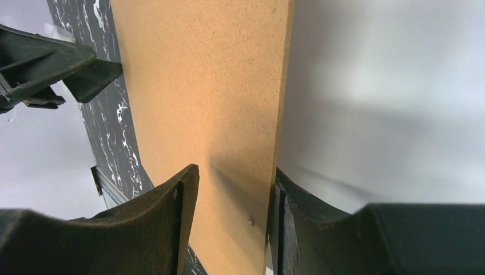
Am I to the right of the board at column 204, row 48, meaning I should slide left? Yes
